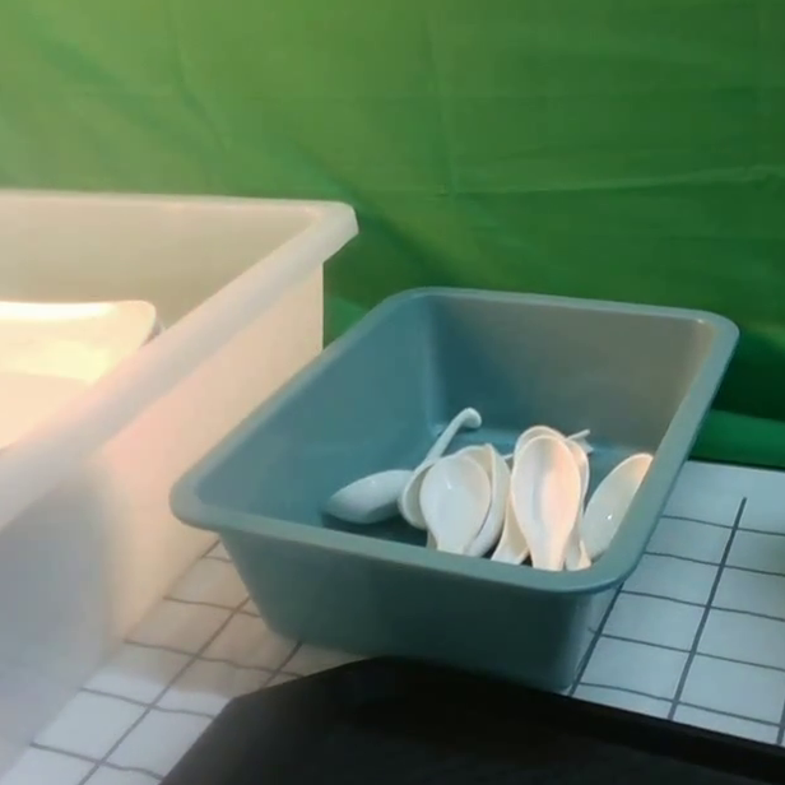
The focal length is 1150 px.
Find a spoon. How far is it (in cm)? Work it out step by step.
Location: (454, 495)
Edge pixels: (421, 504), (491, 504)
Apparent size = 491 − 421 = 70 px
True size ≈ 4.0 cm
Distance = focal length × true size ÷ apparent size = 1150 × 4.0 ÷ 70 = 65.7 cm
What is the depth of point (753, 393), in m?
0.728
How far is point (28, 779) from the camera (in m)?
0.524
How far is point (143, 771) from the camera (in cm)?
52.3
